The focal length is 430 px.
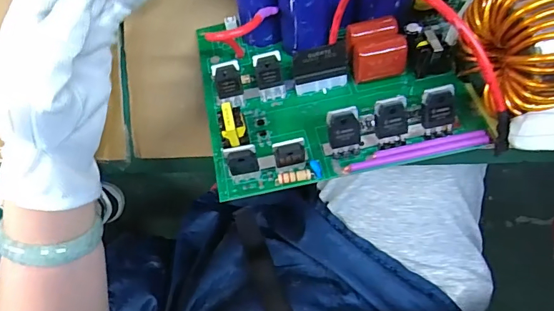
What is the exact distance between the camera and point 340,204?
0.455m

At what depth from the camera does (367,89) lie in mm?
259

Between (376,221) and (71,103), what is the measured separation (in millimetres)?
317

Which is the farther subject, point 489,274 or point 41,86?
point 489,274

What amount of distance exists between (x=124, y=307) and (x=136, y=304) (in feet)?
0.040

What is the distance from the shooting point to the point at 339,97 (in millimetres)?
256

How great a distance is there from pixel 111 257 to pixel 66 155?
0.934 ft

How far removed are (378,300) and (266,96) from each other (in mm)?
265

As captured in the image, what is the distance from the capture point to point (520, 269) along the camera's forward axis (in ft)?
4.109

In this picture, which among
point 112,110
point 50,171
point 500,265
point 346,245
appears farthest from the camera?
point 500,265

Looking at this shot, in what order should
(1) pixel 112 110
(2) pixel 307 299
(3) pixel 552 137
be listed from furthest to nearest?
(2) pixel 307 299, (1) pixel 112 110, (3) pixel 552 137

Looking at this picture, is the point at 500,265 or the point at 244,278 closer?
the point at 244,278

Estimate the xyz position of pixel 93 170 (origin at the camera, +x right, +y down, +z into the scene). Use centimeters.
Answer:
(-12.9, 1.0, 28.6)

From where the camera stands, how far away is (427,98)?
0.224 m

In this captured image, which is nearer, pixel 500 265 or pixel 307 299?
pixel 307 299

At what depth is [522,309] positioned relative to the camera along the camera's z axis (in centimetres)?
127.1

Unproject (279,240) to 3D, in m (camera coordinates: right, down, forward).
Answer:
(0.000, 0.095, 0.476)

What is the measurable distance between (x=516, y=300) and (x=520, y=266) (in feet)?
0.381

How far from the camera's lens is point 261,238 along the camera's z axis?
469 mm

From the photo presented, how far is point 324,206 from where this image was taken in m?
0.468

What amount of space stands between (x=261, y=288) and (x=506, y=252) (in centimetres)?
108.8

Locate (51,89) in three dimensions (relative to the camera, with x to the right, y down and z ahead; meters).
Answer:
(-0.113, -0.033, 0.203)

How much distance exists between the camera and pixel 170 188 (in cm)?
105.0
